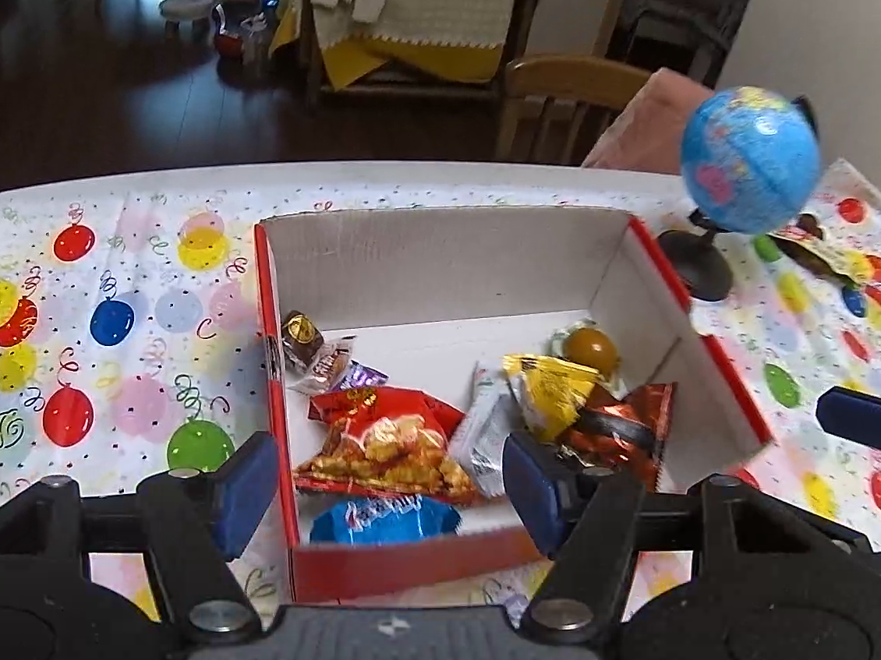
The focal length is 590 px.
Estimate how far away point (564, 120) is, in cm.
97.0
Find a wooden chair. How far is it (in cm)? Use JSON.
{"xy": [562, 97], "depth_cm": 85.7}
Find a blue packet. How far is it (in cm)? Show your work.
Position in the image: (387, 521)
Edge pixels: (312, 523), (461, 519)
Size in pixels = sqrt((461 - 312)^2 + (523 - 519)^2) = 149 px
Physical size: about 7.6 cm
Depth = focal length * physical size / size in pixels = 590 * 7.6 / 149 = 30.1 cm
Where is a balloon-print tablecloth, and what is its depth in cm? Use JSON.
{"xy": [86, 330], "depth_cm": 39.8}
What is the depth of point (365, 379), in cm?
39.7
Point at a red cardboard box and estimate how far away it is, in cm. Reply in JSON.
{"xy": [445, 260], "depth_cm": 40.6}
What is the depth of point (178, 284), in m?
0.443
